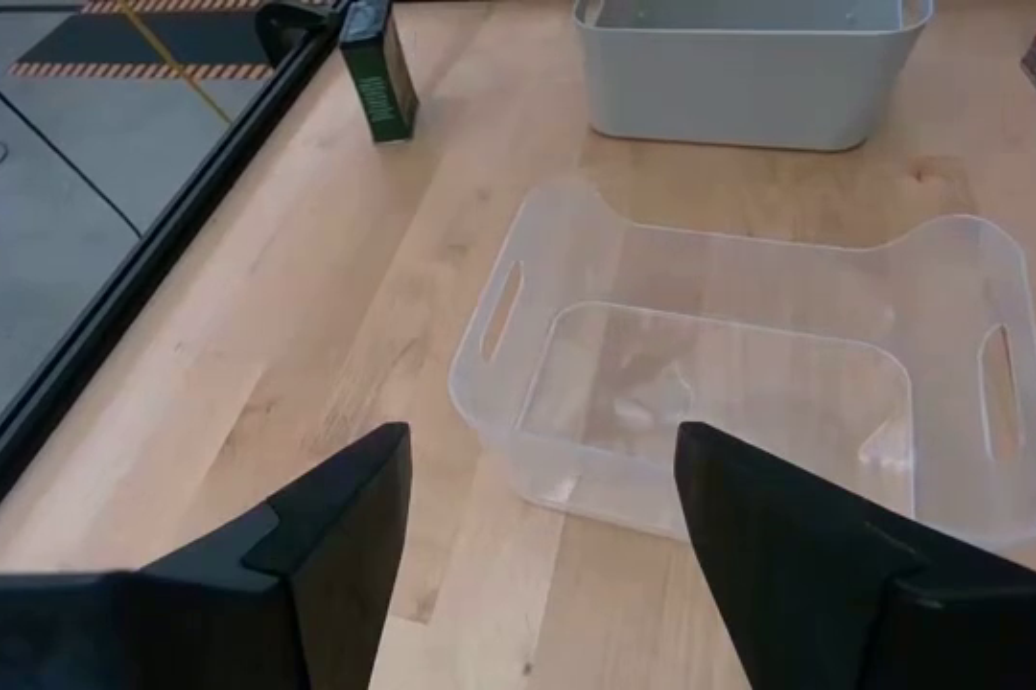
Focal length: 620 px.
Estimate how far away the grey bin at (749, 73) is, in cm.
34.8
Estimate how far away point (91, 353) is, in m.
0.38
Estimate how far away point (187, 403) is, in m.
0.36
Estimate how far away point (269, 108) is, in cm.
50.2
